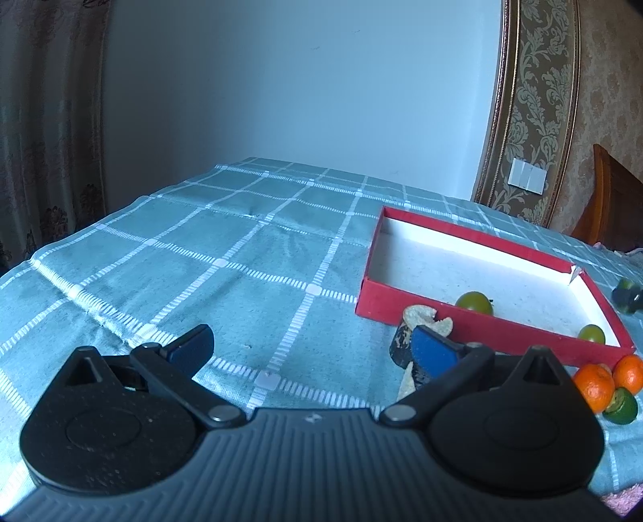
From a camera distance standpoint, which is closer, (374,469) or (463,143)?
(374,469)

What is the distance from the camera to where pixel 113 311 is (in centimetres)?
18.7

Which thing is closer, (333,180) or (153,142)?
(333,180)

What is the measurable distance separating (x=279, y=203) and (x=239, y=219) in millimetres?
85

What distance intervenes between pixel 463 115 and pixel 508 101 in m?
0.16

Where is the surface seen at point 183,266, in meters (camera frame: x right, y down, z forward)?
(-0.119, 0.010, 0.258)

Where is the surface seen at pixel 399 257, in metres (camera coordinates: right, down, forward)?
(0.097, 0.002, 0.325)

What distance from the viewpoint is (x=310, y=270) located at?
284mm

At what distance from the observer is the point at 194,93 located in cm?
75.8

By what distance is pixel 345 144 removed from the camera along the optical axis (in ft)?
2.77

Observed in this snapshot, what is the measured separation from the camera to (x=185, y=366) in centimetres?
10.5

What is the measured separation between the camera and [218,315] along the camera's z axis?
8.32 inches

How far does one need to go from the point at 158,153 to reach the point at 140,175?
10.2 cm

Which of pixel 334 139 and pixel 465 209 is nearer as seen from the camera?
pixel 465 209

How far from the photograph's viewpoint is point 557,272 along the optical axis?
1.071ft

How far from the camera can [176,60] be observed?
702 millimetres

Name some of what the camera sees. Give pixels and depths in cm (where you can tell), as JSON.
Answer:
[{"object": "green fruit", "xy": [620, 406]}, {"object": "red box", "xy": [474, 321], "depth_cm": 19.6}, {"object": "teal checked tablecloth", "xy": [221, 264], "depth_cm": 27.2}, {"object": "wooden headboard", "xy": [615, 212]}]
